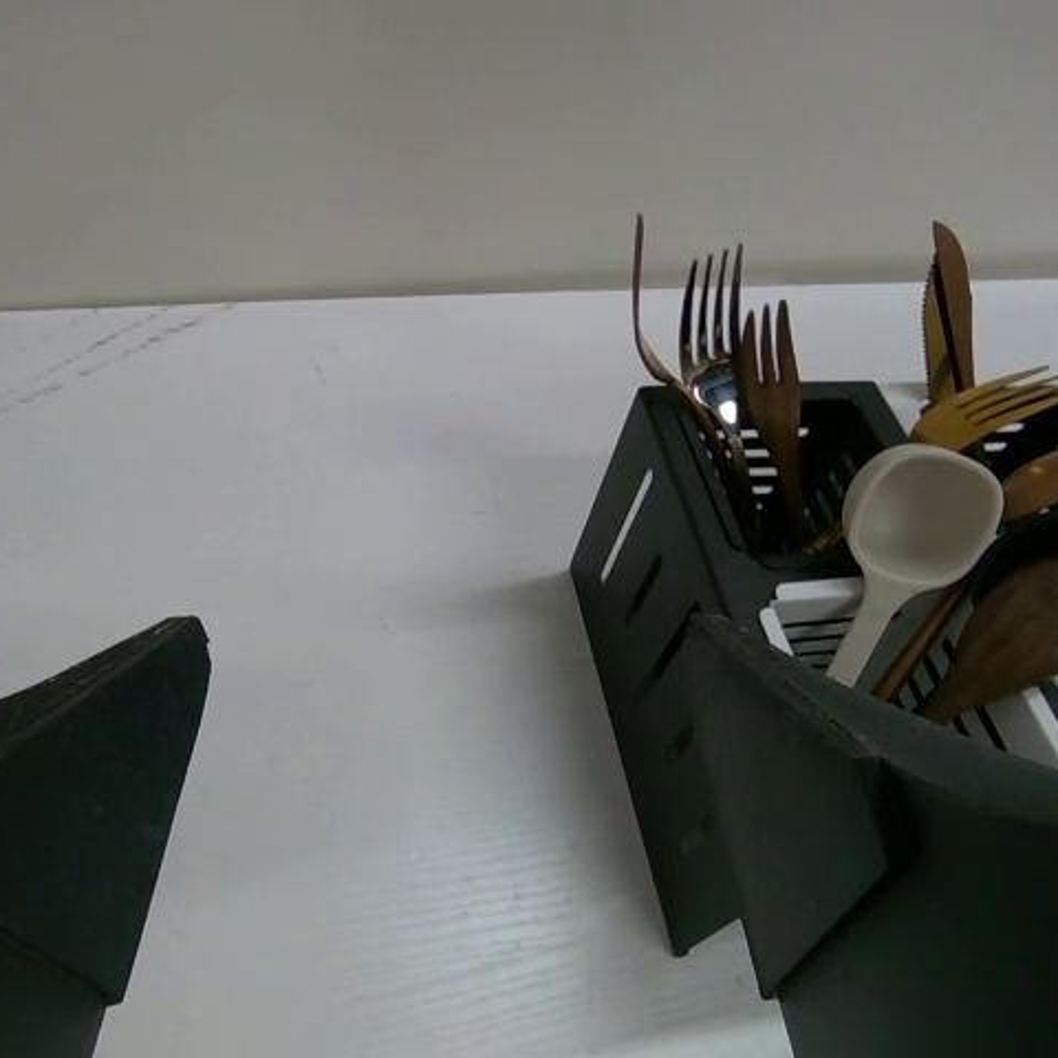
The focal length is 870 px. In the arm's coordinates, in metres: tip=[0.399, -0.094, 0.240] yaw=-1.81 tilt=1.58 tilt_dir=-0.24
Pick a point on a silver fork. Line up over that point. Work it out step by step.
Silver fork: pixel (710, 347)
Spot straight below the gripper: (380, 963)
Offset right in the picture ~ 0.108 m
Offset up in the picture ~ 0.186 m
Picture right, in the arm's axes = (cos(yaw), sin(yaw)) = (cos(-1.81), sin(-1.81)) = (-0.237, -0.972)
Picture up, in the arm's axes = (-sin(yaw), cos(yaw)) = (0.972, -0.237)
Move = offset right * picture right + offset up * picture up = 0.108 * (-0.237, -0.972) + 0.186 * (0.972, -0.237) = (0.155, -0.149) m
New position = tip + move = (0.399, -0.094) + (0.155, -0.149) = (0.554, -0.243) m
Distance to move = sqrt(0.155**2 + (-0.149)**2) = 0.215 m
Lined up before moving (within 0.02 m)? 0.215 >= 0.02, so no
